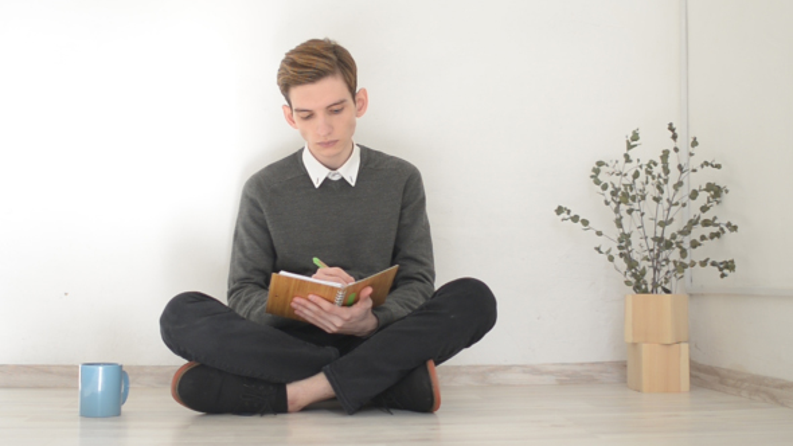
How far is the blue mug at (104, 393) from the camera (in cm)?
175.7
